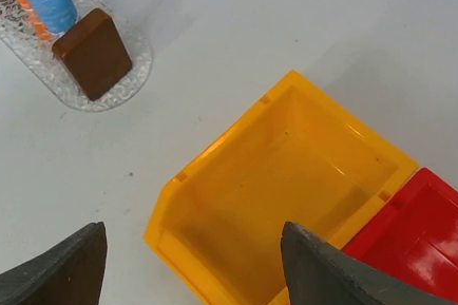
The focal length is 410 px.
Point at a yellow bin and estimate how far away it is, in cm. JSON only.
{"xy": [298, 160], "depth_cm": 37.9}
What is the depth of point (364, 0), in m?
0.43
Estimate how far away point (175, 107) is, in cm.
42.0
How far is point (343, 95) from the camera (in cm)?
39.7
